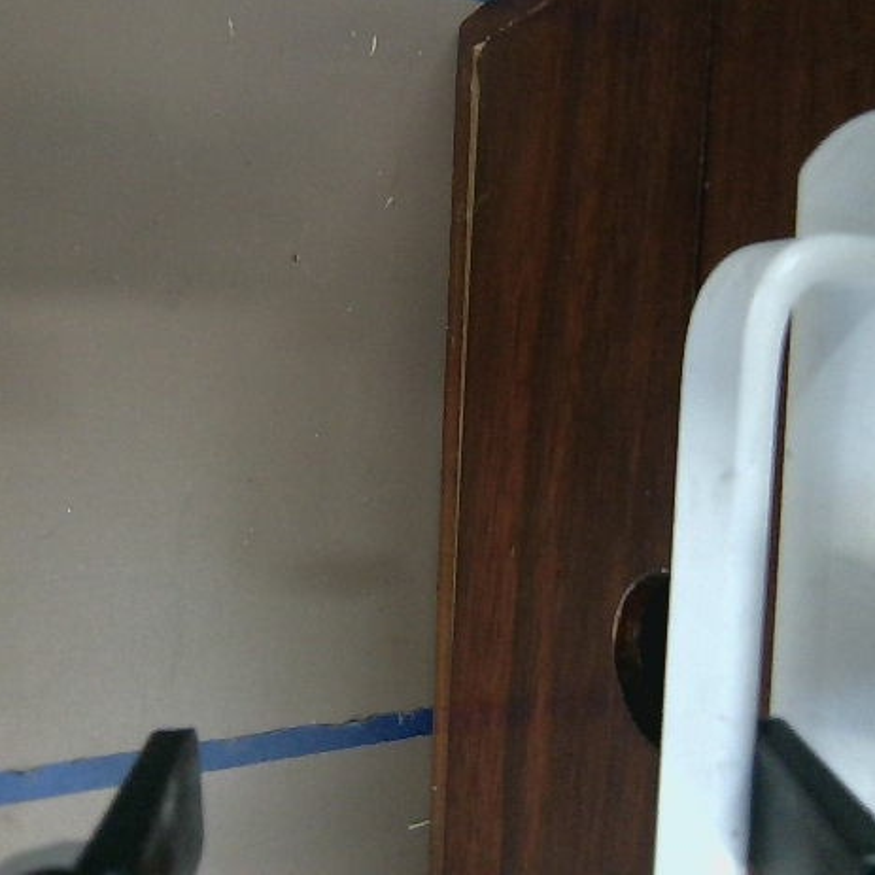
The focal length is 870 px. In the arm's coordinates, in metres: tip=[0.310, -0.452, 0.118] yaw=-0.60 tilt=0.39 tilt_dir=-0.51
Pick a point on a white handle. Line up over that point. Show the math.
White handle: pixel (868, 280)
Spot straight below the gripper: (286, 592)
Offset right in the picture ≈ 0.050 m
Offset up in the picture ≈ 0.081 m
Picture right, in the arm's axes = (cos(yaw), sin(yaw)) = (cos(-0.60), sin(-0.60)) = (0.825, -0.565)
Picture up, in the arm's axes = (-sin(yaw), cos(yaw)) = (0.565, 0.825)
Move = offset right · picture right + offset up · picture up = 0.050 · (0.825, -0.565) + 0.081 · (0.565, 0.825) = (0.087, 0.039) m
Goal = tip + move = (0.310, -0.452) + (0.087, 0.039) = (0.397, -0.413) m
Distance to move = √(0.087² + 0.039²) = 0.095 m
Lined up before the move (within 0.02 m)? 0.095 ≥ 0.02, so no
